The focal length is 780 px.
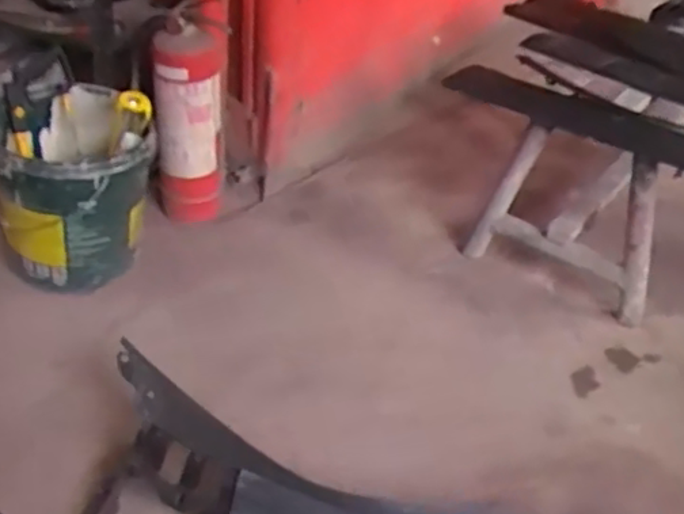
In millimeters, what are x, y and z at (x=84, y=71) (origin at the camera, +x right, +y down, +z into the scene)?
(-503, -364, 1511)

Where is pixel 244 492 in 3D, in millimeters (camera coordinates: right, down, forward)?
(-135, 328, 1087)

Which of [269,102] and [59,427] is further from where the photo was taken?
[269,102]

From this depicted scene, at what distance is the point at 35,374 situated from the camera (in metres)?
1.347

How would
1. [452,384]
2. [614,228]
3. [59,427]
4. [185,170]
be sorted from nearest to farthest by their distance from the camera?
1. [59,427]
2. [452,384]
3. [185,170]
4. [614,228]

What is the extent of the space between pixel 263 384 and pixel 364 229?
49.7 centimetres

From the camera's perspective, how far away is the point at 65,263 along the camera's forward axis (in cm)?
146.4

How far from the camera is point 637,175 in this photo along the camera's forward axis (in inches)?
59.88

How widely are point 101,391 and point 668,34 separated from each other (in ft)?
5.704

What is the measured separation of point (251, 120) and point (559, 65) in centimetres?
70.7

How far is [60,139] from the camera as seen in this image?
155.0 centimetres

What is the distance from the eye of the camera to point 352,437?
4.277 ft

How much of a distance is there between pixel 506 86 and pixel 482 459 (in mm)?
717

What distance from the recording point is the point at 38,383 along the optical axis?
4.347ft

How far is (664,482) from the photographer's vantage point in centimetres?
128.4

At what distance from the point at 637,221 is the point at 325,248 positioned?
632 millimetres

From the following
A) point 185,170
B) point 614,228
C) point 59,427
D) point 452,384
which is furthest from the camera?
point 614,228

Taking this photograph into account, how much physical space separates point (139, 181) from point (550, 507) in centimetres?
92.2

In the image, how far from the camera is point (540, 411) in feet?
4.572

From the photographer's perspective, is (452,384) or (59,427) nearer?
(59,427)

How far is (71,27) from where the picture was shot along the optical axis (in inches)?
64.53

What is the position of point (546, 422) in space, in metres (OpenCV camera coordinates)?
(0.353, 0.286, 1.368)

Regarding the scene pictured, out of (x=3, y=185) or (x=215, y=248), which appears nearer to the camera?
(x=3, y=185)
